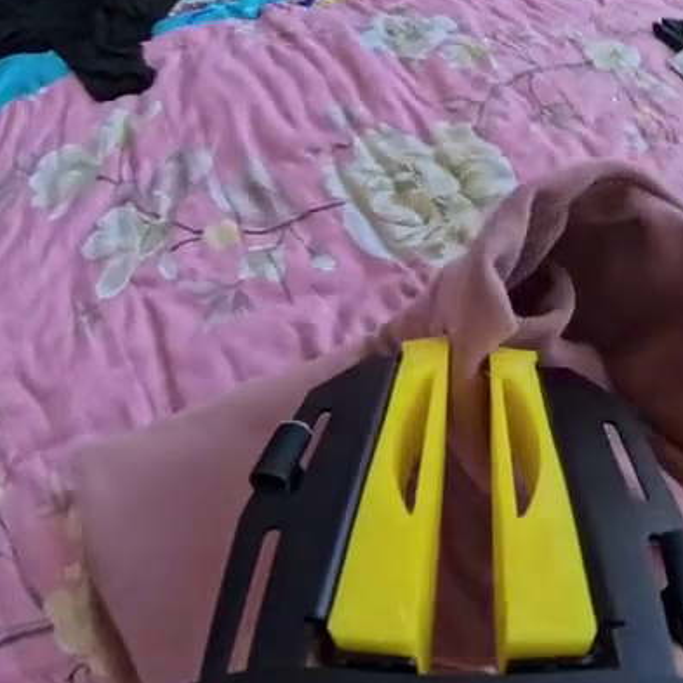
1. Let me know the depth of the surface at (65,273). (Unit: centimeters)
about 41.8cm
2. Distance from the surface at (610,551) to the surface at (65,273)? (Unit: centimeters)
about 46.9cm
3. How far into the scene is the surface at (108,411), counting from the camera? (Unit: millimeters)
about 354mm
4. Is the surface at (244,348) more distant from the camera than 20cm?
yes
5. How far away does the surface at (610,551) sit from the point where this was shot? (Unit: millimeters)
about 63mm
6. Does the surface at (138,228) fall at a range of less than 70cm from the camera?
yes
